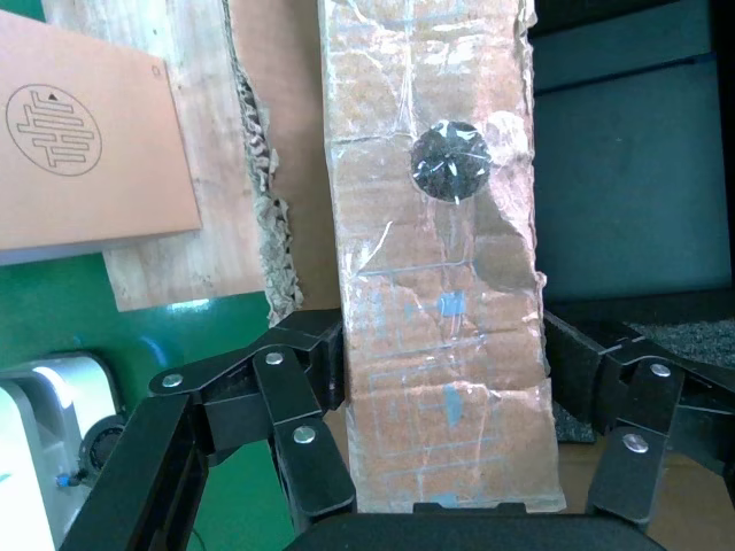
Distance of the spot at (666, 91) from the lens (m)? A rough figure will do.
Around 0.36m.
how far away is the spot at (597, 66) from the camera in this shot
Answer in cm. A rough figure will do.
The depth is 37cm.
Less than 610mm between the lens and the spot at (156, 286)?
no
